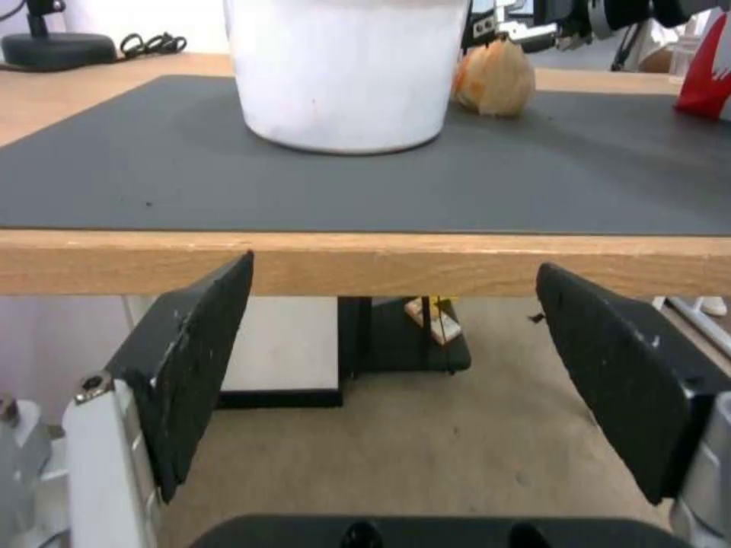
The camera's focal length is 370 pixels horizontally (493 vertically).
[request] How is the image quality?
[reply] Well lit but slightly soft and grainy
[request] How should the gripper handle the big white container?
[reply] Raise the gripper above the table edge first, then grip the container gently by its side or rim and keep it upright.
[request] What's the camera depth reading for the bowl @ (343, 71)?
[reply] Measured from the camera, the bowl @ (343, 71) is 26.5 cm away.
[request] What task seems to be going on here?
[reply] Robot arms handling items on a table
